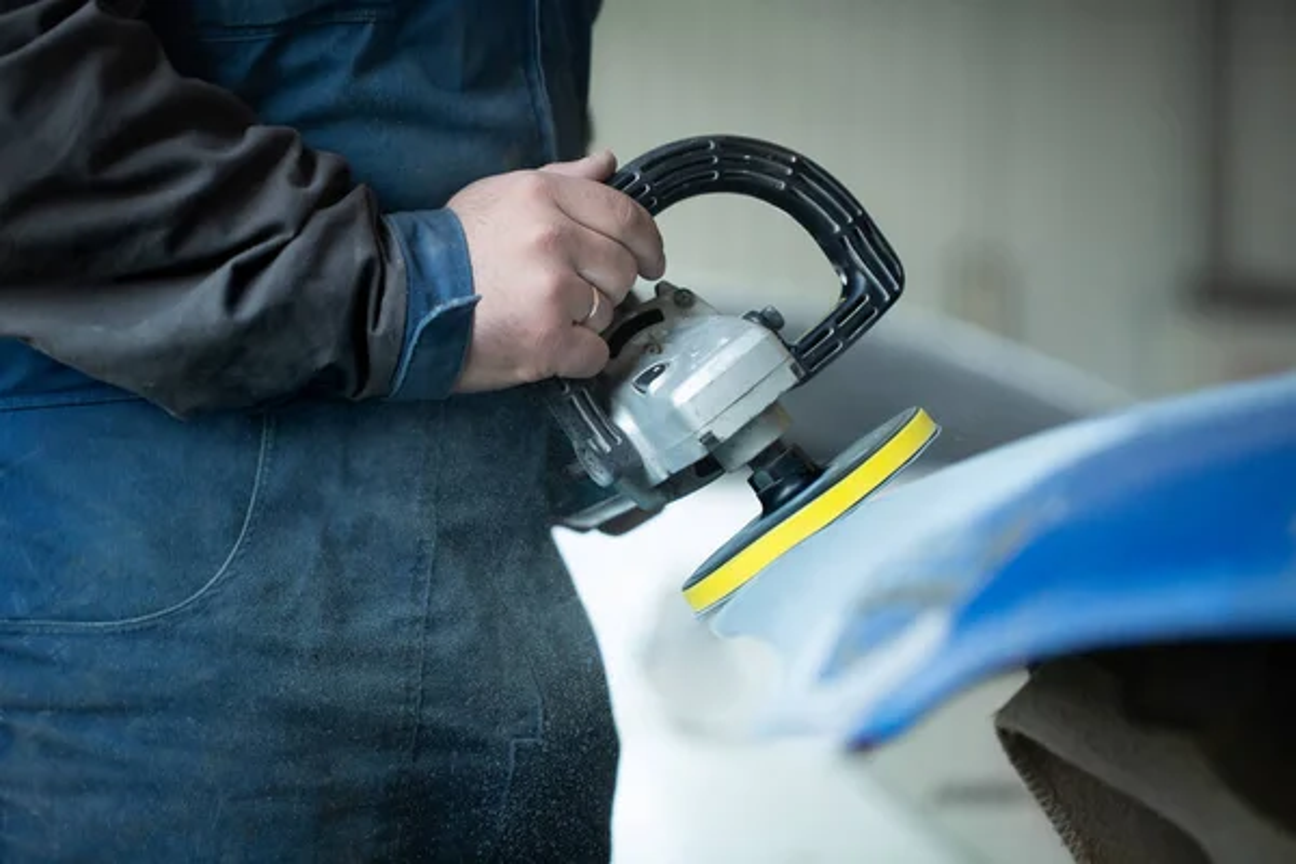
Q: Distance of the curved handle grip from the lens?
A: roughly 1.085 meters
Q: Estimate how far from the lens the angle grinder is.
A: roughly 1.017 meters
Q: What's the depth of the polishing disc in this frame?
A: roughly 1.004 meters
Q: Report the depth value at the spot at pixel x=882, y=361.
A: roughly 1.384 meters
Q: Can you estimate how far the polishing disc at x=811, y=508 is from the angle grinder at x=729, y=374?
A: roughly 0.073 meters
